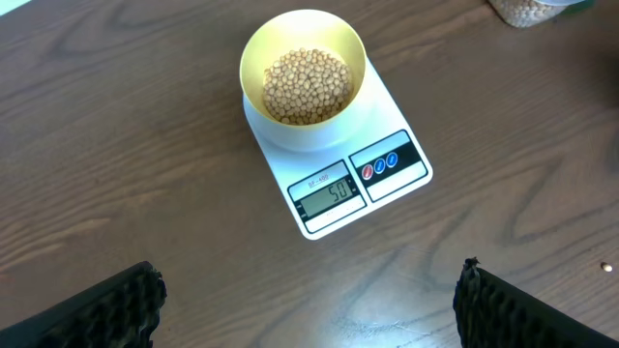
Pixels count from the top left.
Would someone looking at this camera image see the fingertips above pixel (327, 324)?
Yes.
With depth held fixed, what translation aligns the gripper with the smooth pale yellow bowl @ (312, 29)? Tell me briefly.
Move 0.001 meters right and 0.065 meters up.
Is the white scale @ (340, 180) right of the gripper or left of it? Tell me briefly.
It's right for the white scale.
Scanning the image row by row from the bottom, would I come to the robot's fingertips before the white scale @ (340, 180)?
Yes.
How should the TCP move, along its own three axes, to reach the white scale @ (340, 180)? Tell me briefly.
Go 0.031 meters right, 0.078 meters down and 0.222 meters forward.
